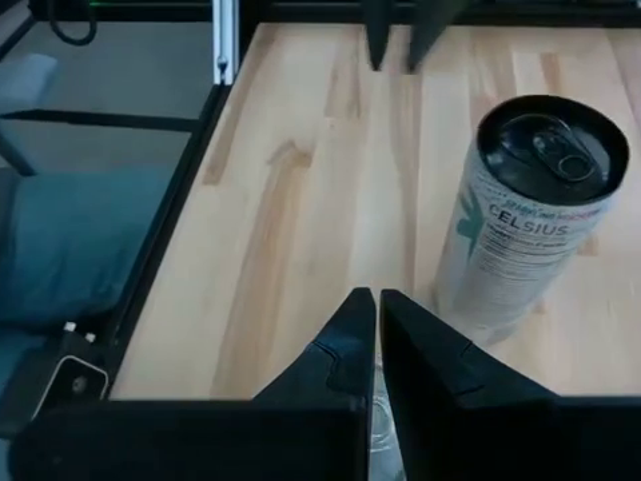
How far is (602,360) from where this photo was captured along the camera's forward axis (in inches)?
10.18

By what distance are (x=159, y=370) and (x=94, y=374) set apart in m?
0.038

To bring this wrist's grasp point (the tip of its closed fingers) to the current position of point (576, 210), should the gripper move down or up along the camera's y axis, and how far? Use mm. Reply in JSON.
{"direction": "up", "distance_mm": 28}

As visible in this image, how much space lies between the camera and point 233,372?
0.282 metres

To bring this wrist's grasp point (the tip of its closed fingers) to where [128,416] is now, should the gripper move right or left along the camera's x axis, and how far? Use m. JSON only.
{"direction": "left", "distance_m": 0.032}

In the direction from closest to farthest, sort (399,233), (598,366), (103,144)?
(598,366) → (399,233) → (103,144)

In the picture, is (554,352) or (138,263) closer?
(554,352)

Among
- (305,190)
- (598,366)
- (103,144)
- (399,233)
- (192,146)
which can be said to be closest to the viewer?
(598,366)

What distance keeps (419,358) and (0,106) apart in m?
0.725

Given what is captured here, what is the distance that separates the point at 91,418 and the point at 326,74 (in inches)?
17.26

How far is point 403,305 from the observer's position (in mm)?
92

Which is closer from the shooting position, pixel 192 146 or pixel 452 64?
pixel 192 146

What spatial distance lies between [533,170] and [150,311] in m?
0.265

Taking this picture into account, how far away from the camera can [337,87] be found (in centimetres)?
42.3

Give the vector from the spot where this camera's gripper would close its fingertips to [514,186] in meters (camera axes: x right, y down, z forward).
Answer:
(0.052, -0.036, 0.040)

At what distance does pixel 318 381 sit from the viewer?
0.062 m

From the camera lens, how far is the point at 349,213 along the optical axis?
340 mm

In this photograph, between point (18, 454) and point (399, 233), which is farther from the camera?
point (399, 233)

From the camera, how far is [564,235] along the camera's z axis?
154 mm

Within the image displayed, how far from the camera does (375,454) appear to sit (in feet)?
0.784

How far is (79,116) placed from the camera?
171.9 centimetres

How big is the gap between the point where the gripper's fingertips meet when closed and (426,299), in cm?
19.5

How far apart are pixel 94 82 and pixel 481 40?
72.80 inches

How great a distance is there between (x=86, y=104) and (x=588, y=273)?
1.941 metres

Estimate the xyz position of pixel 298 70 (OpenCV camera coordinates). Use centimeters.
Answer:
(-2.2, -17.4, 44.3)

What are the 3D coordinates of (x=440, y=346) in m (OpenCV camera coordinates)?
(0.020, 0.018, 0.073)

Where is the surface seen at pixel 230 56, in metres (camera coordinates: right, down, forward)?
(-0.090, -0.185, 0.439)
